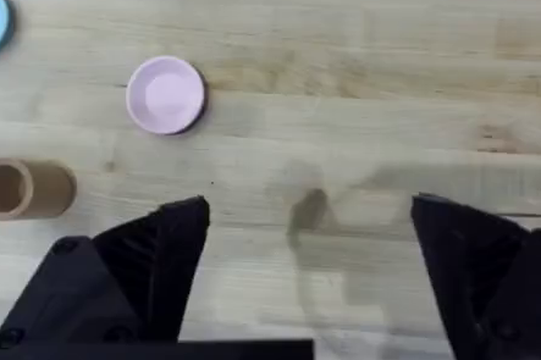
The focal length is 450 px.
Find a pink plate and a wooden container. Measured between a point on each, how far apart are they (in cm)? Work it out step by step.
Pink plate: pixel (165, 94), depth ≈ 45.4 cm
Wooden container: pixel (25, 190), depth ≈ 44.3 cm
Gap across the image ≈ 16.8 cm
Depth gap = 45.4 - 44.3 = 1.1 cm
Total distance = sqrt(gap across the image^2 + depth gap^2) = sqrt(16.8^2 + 1.1^2) = 16.8 cm
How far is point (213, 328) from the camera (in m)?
0.438
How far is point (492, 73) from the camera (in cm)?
43.3
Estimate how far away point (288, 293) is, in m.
0.434
